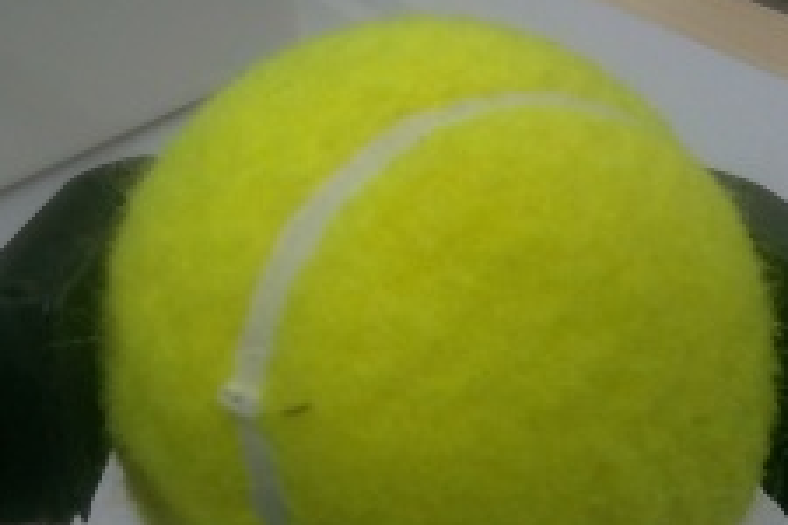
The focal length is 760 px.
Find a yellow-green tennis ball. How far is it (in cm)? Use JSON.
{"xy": [443, 320], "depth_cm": 5.5}
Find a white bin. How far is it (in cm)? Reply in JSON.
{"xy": [33, 1], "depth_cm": 27.4}
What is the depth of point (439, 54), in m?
0.069
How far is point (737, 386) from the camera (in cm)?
6.5
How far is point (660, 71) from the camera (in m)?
0.371
